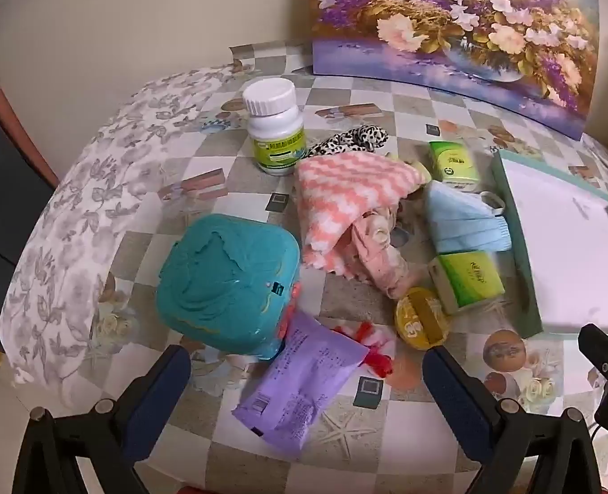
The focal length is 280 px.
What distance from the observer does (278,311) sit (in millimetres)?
149

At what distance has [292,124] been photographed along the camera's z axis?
0.255 m

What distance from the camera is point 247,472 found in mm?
159

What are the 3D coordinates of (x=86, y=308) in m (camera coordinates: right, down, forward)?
(-0.263, 0.068, 0.248)

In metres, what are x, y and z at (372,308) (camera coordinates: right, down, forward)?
(0.058, 0.052, 0.225)

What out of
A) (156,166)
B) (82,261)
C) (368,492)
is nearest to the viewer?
(368,492)

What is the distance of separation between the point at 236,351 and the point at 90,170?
48.8 centimetres

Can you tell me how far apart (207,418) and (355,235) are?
193 millimetres

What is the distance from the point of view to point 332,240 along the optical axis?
0.666 feet

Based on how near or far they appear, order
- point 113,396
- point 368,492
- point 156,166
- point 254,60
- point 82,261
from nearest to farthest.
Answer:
point 368,492 < point 113,396 < point 82,261 < point 156,166 < point 254,60

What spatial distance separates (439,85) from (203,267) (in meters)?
0.496

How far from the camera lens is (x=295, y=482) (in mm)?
153

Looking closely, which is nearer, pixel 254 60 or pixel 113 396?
pixel 113 396

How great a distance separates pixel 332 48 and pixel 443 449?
1.886 ft

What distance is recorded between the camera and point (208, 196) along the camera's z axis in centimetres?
30.6

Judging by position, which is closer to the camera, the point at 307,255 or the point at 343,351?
the point at 343,351

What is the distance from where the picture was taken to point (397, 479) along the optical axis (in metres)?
0.147

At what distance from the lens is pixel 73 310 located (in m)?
0.248

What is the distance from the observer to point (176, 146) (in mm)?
370

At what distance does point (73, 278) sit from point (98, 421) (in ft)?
1.105

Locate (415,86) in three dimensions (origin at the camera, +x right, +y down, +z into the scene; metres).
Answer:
(0.198, -0.294, 0.405)

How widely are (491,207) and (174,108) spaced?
54.8 centimetres

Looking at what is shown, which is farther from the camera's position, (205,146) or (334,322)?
(205,146)
